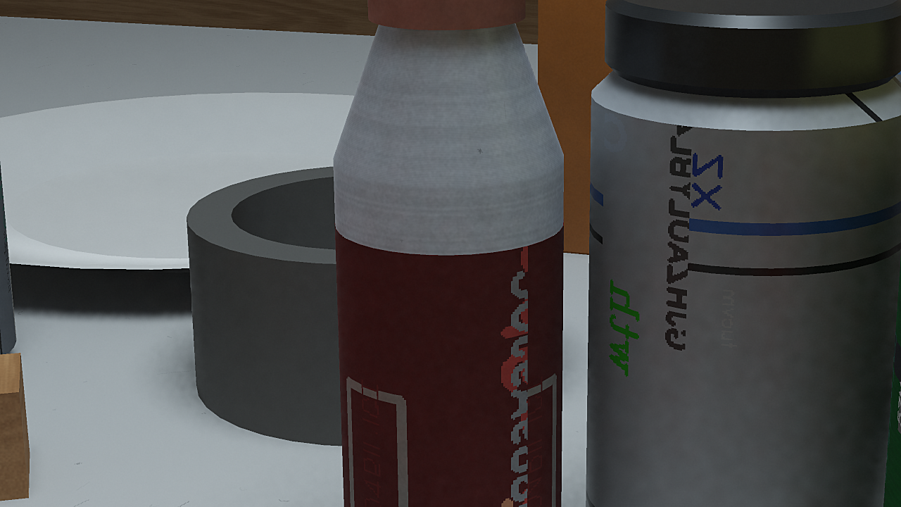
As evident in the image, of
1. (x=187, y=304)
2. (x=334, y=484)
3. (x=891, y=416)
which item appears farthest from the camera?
(x=187, y=304)

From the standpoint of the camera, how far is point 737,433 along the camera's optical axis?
0.323m

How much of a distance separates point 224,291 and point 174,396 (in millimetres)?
45

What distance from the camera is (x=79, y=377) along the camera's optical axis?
474 millimetres

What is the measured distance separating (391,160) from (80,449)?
0.155 m

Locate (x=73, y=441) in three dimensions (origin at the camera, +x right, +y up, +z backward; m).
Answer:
(-0.096, -0.048, -0.432)

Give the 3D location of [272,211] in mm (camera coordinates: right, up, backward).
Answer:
(-51, 12, -484)

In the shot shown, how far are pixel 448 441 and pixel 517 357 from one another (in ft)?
0.068

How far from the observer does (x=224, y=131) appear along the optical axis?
725 millimetres

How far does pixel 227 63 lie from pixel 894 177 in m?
0.646

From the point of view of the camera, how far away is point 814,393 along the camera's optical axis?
32.2 cm

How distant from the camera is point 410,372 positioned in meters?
0.322

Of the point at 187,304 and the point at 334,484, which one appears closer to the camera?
the point at 334,484

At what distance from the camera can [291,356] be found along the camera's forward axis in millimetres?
423

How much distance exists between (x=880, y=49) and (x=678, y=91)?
37 mm

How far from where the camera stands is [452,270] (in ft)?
1.032

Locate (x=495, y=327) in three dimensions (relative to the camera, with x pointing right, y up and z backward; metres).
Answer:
(0.009, -0.014, -0.320)

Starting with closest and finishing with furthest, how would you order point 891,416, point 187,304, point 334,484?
point 891,416
point 334,484
point 187,304

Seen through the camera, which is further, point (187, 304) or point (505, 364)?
point (187, 304)

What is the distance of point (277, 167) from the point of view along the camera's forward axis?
685mm

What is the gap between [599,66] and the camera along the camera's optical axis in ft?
1.833

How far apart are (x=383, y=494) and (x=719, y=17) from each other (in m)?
0.112
